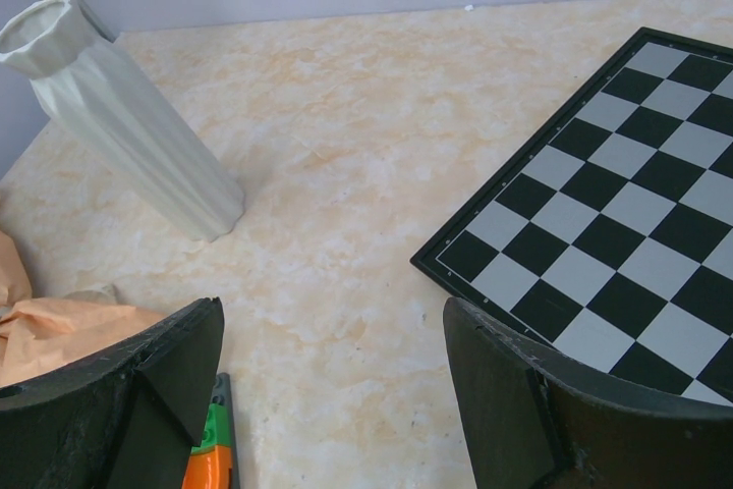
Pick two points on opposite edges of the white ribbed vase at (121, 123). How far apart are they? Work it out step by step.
Real span ~ 7.0 cm
Opposite edges: (96, 149), (156, 88)
Span in pixels = sqrt((156 - 96)**2 + (149 - 88)**2) = 86 px
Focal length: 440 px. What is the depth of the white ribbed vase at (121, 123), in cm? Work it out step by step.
Distance = focal length * real span / span in pixels = 440 * 7.0 / 86 = 35.8 cm
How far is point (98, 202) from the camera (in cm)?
58.6
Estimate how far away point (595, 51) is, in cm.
43.9
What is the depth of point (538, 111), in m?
0.426
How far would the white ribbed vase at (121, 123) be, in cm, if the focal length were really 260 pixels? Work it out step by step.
Distance = focal length * real span / span in pixels = 260 * 7.0 / 86 = 21.2 cm
